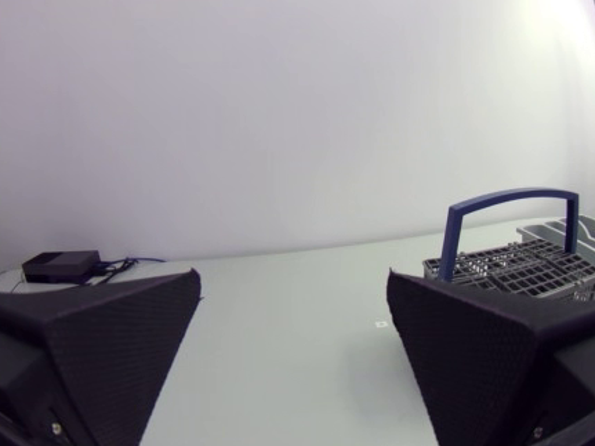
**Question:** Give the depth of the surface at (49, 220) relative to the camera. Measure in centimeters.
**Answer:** I'd say 76.9cm.

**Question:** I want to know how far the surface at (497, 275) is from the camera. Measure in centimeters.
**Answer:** The surface at (497, 275) sits about 29.9cm away.

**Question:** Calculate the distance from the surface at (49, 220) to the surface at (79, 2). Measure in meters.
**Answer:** Roughly 0.698m in a straight line.

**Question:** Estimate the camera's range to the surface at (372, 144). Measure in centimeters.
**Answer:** I'd say 77.3cm.

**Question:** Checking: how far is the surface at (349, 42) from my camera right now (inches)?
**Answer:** Around 27.5in.

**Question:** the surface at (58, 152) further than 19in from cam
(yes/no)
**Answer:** Yes

